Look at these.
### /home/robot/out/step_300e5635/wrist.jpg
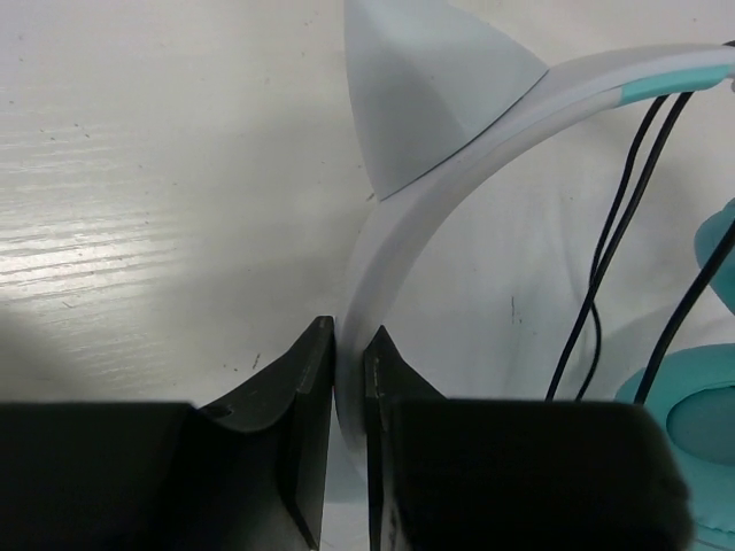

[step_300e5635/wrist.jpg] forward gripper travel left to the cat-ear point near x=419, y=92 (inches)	0.5
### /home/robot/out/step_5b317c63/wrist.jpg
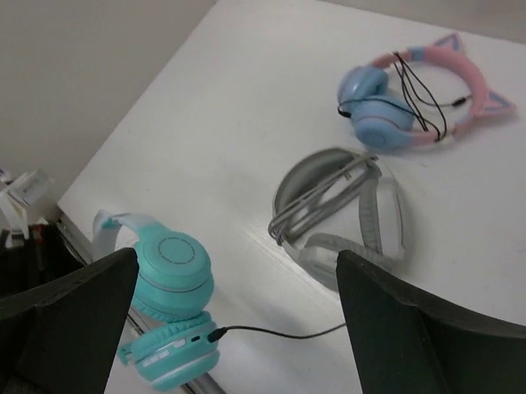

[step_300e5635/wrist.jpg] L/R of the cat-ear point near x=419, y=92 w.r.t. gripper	right
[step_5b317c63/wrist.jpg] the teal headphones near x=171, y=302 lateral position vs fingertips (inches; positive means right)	-2.4
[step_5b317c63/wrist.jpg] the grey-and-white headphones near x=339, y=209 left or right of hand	right
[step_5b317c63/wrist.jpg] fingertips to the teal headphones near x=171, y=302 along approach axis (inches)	1.9
